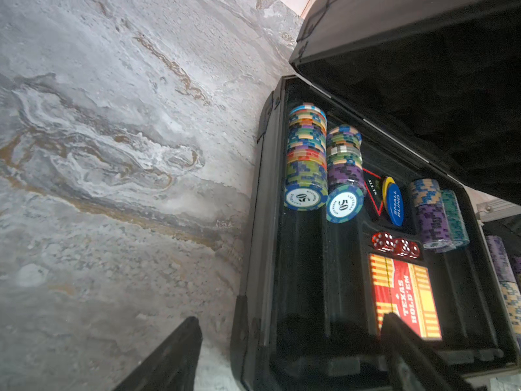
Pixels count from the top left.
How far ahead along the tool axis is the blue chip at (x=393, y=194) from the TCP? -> roughly 6.1 inches
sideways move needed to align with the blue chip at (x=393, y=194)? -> 4.4 inches to the right
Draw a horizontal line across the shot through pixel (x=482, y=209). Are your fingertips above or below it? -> below
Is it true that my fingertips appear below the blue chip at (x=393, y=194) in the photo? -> yes
